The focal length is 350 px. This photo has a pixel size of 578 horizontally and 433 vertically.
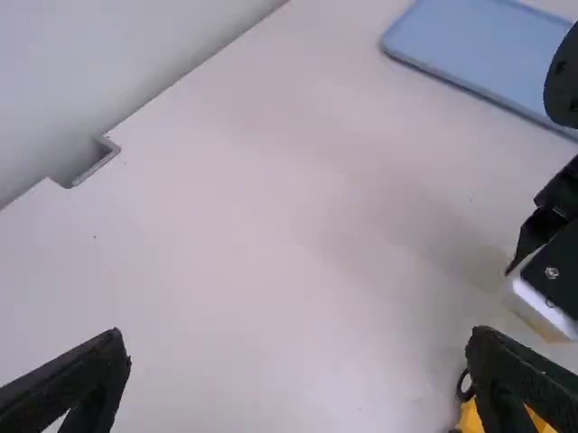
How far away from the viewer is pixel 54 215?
1.036 ft

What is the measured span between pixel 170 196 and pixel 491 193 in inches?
13.03

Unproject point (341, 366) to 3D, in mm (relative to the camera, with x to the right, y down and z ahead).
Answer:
(34, 112, 268)

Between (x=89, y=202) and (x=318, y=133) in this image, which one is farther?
(x=318, y=133)

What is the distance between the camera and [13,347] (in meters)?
0.255

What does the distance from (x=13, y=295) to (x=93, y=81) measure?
0.706ft

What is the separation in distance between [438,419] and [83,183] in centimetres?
36.7

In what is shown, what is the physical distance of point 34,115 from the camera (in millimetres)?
321

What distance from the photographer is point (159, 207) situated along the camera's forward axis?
12.98 inches

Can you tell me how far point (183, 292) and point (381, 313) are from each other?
0.164 m

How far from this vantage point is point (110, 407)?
0.283ft

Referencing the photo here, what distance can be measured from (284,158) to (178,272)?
6.29 inches

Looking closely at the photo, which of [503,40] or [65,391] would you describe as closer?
[65,391]

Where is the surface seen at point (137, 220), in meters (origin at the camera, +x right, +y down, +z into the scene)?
(-0.145, 0.001, 0.320)

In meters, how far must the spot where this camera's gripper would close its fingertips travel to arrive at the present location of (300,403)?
0.185

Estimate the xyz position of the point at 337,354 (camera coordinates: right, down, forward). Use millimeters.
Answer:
(31, 104, 273)

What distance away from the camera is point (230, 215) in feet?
1.087

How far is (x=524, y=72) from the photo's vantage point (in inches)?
19.36

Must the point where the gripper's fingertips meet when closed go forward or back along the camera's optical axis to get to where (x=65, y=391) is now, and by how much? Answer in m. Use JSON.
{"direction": "back", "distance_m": 0.025}

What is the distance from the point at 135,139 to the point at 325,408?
31.6 centimetres

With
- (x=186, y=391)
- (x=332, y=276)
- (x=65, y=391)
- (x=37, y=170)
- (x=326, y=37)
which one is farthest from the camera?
(x=326, y=37)

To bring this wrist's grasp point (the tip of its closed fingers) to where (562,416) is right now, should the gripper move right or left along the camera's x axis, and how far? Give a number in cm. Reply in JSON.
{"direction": "right", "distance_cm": 4.7}

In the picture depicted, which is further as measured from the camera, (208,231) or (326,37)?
(326,37)

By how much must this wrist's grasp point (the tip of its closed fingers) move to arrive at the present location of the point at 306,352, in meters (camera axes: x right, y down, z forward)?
(0.007, 0.068, 0.177)

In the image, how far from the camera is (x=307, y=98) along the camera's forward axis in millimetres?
427

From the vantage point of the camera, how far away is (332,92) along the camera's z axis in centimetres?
43.8

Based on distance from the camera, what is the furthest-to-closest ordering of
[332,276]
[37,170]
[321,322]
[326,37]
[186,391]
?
1. [326,37]
2. [37,170]
3. [332,276]
4. [321,322]
5. [186,391]
